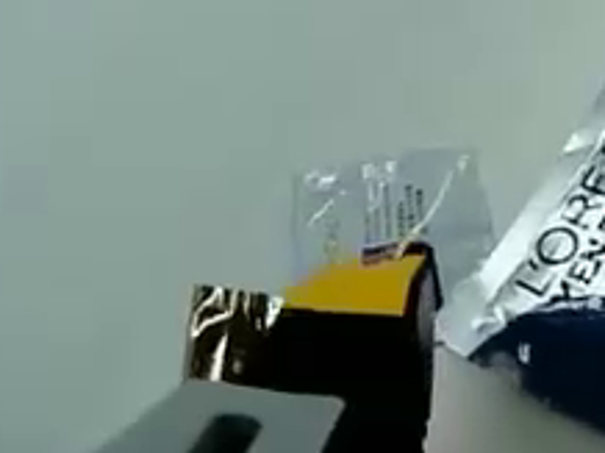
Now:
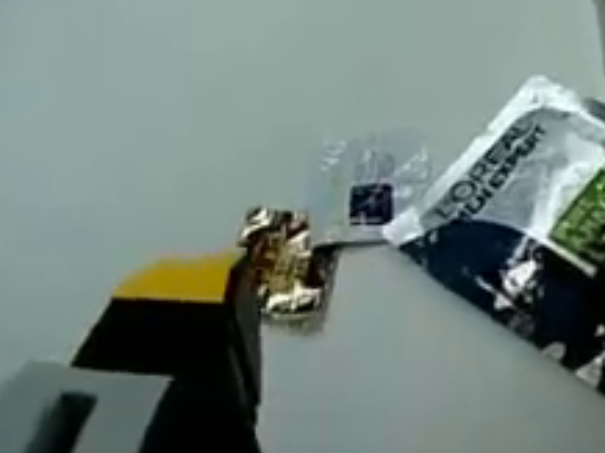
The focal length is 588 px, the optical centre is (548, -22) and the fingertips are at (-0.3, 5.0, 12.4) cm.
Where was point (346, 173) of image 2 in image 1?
[348, 228]
